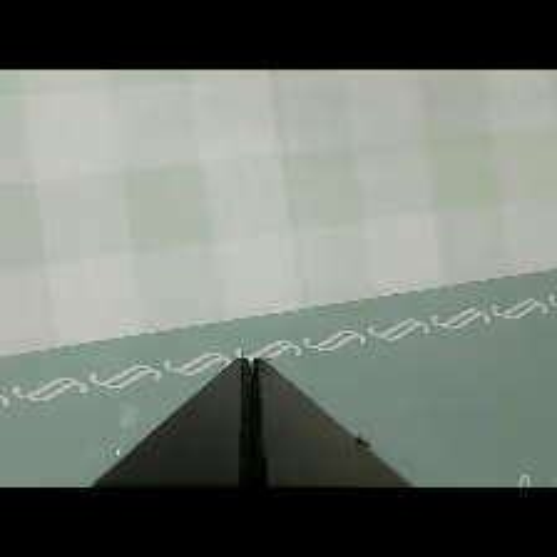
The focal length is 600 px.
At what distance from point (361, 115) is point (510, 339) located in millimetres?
142

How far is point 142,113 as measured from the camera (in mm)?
286

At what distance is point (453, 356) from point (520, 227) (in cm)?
7.9

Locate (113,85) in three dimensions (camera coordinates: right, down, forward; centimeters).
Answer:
(-7.0, -9.6, 28.4)

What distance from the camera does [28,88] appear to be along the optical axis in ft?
0.91

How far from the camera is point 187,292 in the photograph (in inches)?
11.35

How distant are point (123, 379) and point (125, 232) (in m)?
0.07

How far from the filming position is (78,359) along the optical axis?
27.9cm

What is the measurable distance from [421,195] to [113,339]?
0.17 meters

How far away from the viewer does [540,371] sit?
0.32 m

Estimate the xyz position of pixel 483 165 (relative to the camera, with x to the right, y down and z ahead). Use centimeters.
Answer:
(11.9, -6.5, 31.7)

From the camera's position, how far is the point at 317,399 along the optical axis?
0.30 m

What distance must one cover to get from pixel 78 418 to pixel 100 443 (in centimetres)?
1.6

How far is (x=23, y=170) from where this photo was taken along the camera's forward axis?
0.905 ft

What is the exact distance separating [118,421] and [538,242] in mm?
237

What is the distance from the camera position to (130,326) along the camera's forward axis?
283 mm

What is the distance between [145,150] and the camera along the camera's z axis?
28.6 centimetres

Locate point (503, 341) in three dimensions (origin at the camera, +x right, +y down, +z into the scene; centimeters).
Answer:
(13.0, 2.9, 31.7)
